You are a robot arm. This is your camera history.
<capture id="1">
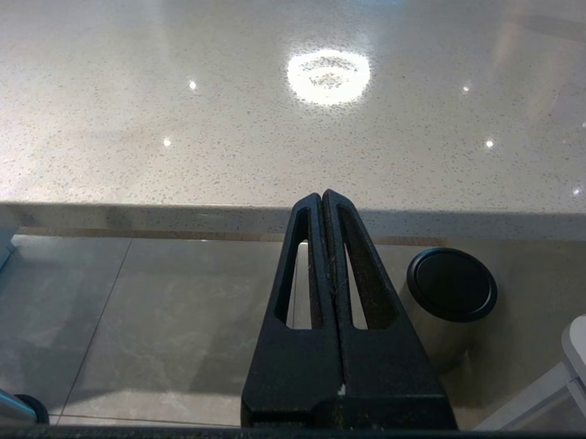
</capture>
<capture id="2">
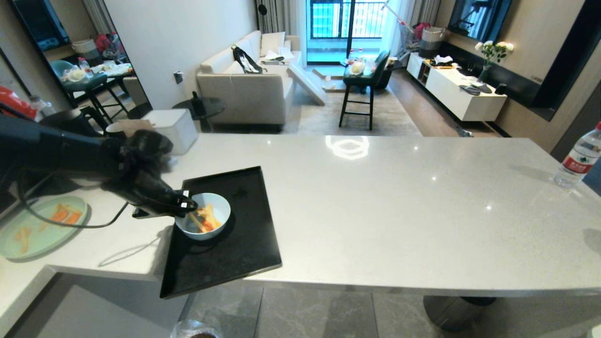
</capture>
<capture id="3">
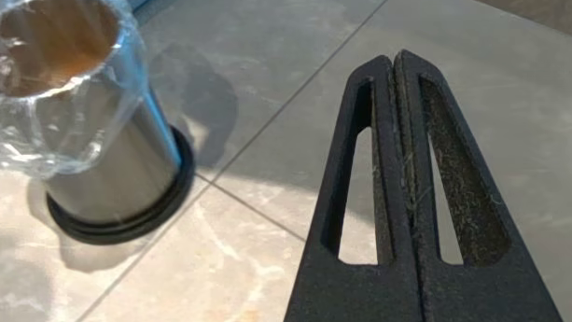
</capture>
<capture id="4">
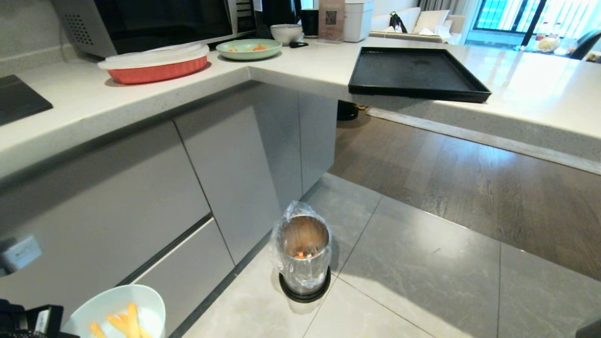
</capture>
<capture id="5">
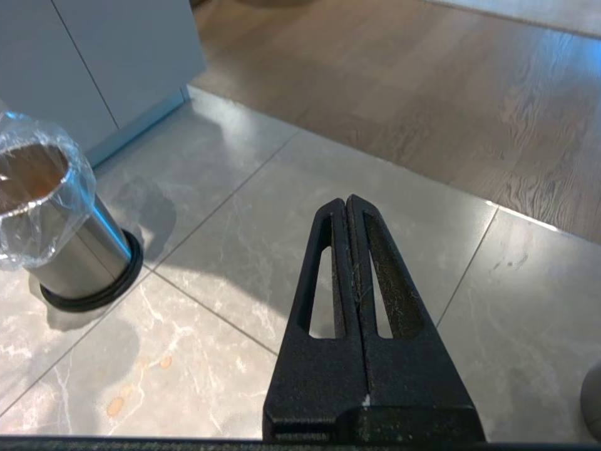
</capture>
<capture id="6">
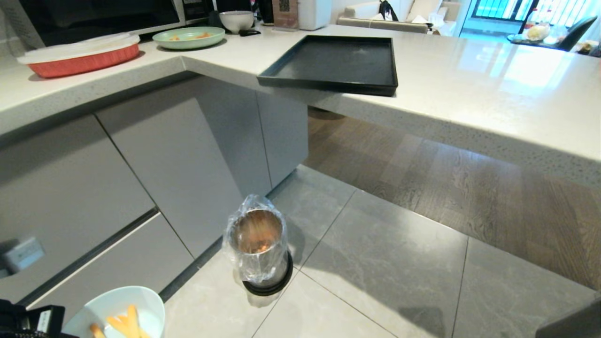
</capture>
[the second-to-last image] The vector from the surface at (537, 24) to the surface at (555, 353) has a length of 132 centimeters.
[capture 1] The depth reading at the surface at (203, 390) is 104 centimeters.
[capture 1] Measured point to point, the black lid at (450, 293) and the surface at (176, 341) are 76 centimeters apart.
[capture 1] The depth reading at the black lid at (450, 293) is 89 centimeters.
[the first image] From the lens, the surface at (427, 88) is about 48 centimeters away.
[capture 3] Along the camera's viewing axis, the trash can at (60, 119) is 70 centimeters out.
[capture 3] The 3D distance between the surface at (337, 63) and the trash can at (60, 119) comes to 51 centimeters.
